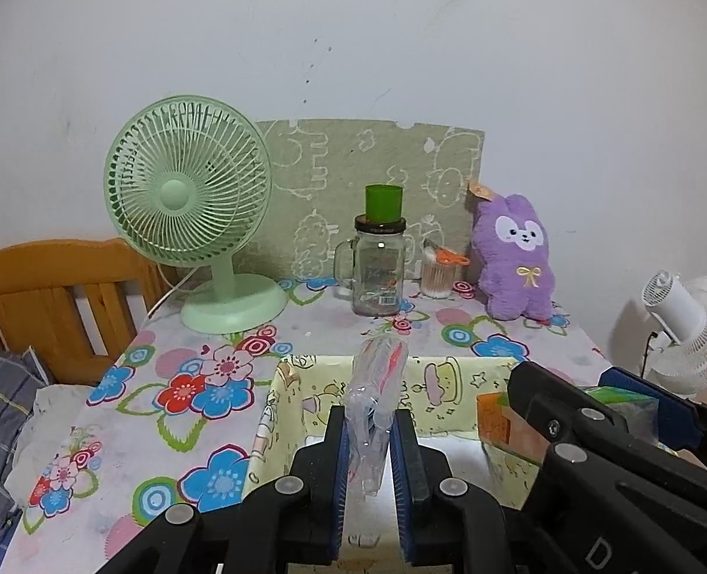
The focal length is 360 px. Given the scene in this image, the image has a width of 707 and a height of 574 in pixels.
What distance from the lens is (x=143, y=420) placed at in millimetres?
316

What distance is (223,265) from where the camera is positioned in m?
0.51

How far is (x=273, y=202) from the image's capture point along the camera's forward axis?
59.4 centimetres

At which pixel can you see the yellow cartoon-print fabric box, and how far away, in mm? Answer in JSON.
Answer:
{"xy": [276, 412], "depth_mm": 226}

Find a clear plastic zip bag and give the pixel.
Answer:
(375, 401)

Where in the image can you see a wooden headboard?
[43,295]

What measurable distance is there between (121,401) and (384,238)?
39.6cm

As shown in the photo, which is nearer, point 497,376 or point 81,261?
point 497,376

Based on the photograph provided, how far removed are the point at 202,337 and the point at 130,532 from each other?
29.9cm

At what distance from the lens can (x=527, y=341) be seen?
0.47m

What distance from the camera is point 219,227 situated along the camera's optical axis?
39.0cm

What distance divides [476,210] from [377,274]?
9.70 inches

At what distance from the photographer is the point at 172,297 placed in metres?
0.58

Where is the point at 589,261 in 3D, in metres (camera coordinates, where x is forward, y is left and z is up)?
(0.644, -0.503, 0.067)

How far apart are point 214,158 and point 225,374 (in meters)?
0.25

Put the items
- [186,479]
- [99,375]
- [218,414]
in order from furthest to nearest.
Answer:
[99,375], [218,414], [186,479]

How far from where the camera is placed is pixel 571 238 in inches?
24.55

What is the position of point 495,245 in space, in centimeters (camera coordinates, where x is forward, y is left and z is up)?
(53.0, -22.3, 7.0)

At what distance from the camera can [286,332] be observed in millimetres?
485

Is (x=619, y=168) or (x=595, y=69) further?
(x=619, y=168)
